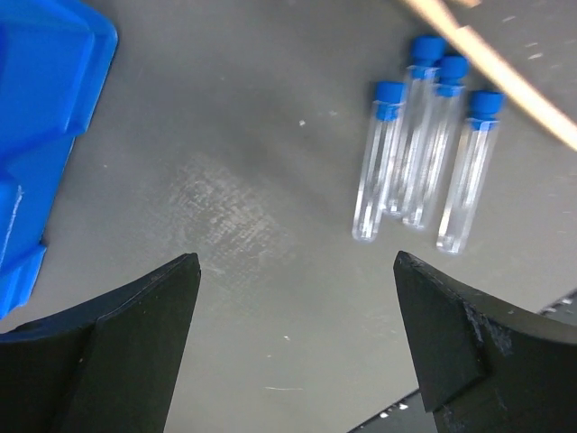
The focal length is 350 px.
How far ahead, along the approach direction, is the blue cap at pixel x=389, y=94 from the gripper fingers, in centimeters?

around 6.6 cm

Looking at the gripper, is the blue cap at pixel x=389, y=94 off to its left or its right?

right

